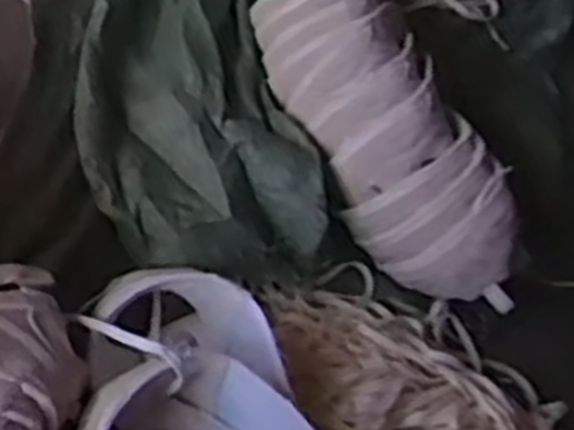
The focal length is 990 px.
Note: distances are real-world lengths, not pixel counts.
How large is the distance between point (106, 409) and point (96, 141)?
0.328m

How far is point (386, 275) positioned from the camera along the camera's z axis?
112.4 centimetres

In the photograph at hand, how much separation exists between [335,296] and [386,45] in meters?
0.285

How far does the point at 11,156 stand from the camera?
1121mm

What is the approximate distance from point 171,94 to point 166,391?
0.352 meters

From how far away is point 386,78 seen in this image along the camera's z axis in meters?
1.124

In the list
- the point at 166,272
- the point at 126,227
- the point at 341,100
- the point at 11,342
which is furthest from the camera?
the point at 341,100

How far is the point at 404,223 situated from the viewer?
3.569ft

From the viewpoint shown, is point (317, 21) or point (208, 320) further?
point (317, 21)

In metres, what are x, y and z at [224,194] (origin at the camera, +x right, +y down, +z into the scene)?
(-0.065, -0.021, 1.038)

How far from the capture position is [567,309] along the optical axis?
3.748 feet

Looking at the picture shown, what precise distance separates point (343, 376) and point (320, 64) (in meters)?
0.371

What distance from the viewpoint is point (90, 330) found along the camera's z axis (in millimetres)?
873

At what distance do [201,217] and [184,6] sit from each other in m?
0.297

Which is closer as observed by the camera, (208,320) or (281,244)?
(208,320)

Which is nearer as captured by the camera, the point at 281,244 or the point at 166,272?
the point at 166,272

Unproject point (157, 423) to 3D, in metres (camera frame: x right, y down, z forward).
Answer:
(-0.115, 0.184, 0.883)

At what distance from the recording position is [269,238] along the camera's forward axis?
105.4 cm

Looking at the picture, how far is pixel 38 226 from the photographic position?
1106 mm

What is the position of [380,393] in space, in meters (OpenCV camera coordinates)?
(0.081, 0.161, 0.941)

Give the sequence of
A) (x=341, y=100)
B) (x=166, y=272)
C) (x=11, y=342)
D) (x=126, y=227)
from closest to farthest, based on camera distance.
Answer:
1. (x=11, y=342)
2. (x=166, y=272)
3. (x=126, y=227)
4. (x=341, y=100)

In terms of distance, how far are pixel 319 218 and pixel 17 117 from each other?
0.370 m

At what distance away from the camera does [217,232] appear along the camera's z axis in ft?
3.394
